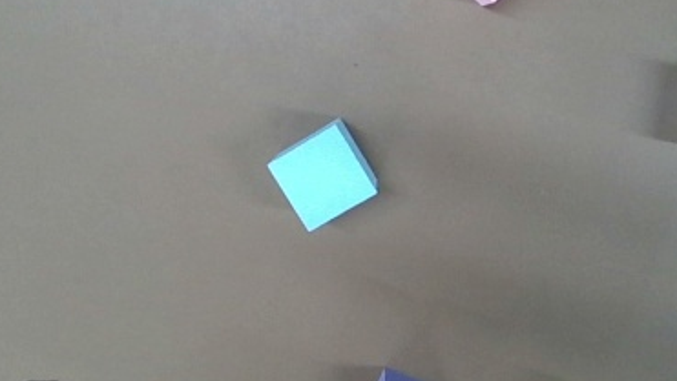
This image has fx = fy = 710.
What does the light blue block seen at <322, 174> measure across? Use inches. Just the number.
2.6

